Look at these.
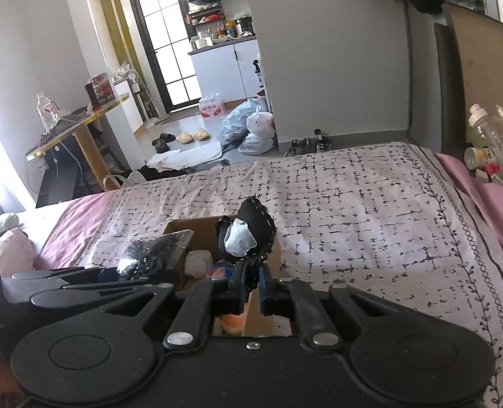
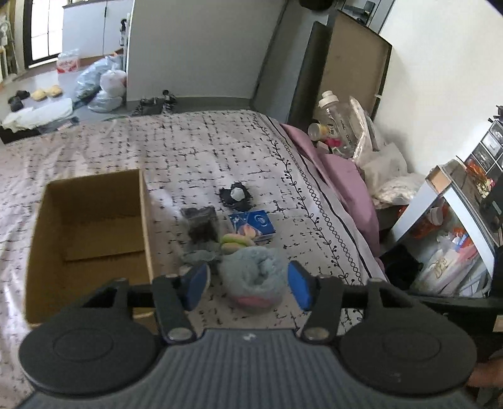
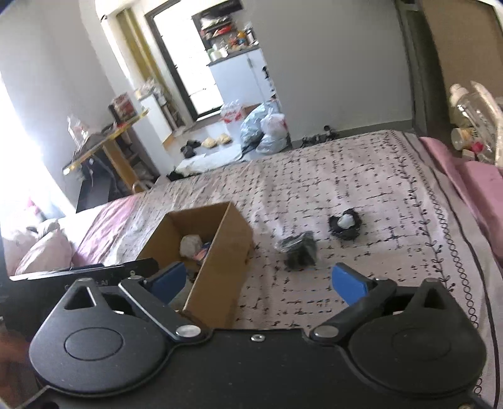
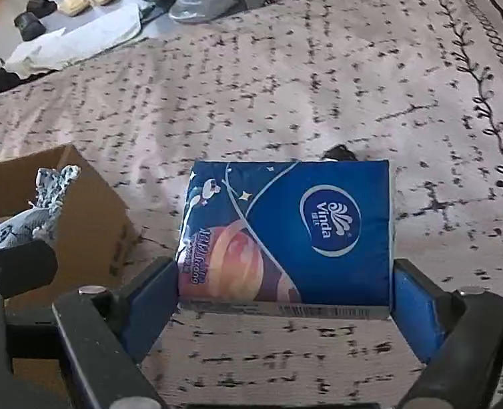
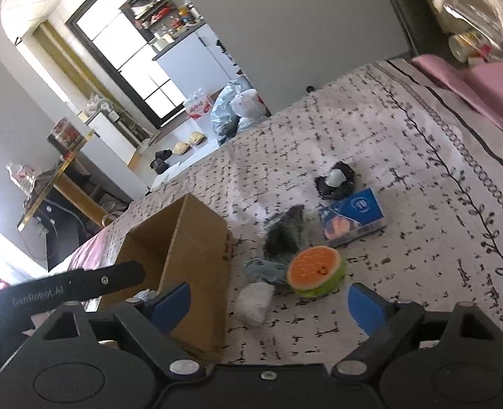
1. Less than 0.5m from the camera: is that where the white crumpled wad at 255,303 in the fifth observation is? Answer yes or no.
Yes.
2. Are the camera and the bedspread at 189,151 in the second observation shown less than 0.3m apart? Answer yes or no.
No.
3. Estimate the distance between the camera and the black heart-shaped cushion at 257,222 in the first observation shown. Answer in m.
It's roughly 0.151m from the lens.
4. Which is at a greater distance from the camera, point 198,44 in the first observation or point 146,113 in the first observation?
It would be point 146,113 in the first observation.
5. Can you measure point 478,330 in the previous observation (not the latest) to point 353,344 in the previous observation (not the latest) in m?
Straight line: 0.229m.
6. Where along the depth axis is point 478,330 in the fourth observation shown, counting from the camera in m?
Somewhere near 0.077m.
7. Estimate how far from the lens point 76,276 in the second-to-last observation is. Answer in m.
It's 0.316m away.
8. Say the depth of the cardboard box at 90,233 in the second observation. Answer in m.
Roughly 0.301m from the viewpoint.
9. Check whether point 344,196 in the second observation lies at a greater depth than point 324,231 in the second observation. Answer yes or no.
Yes.
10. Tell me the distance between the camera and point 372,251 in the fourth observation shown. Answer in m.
Point 372,251 in the fourth observation shown sits about 0.132m away.
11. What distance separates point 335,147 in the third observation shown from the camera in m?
It's about 0.562m away.
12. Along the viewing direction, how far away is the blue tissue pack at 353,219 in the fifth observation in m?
Somewhere near 0.296m.
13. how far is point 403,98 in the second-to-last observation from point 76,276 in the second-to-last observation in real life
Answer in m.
It comes to 0.296m.
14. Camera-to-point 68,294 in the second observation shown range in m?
0.234m.
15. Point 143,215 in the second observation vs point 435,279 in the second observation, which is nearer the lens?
Point 143,215 in the second observation is closest.
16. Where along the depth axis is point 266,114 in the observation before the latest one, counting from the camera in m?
Depth: 0.466m.
